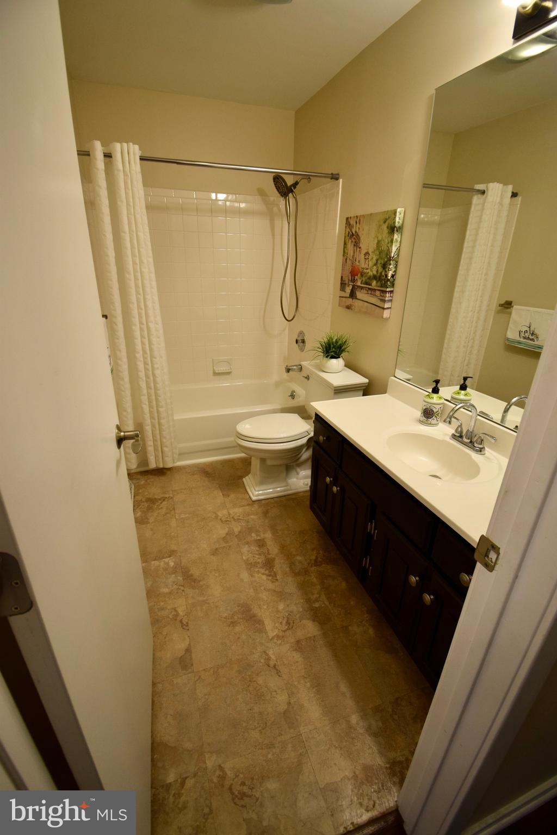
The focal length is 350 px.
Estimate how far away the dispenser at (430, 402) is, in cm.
156.9
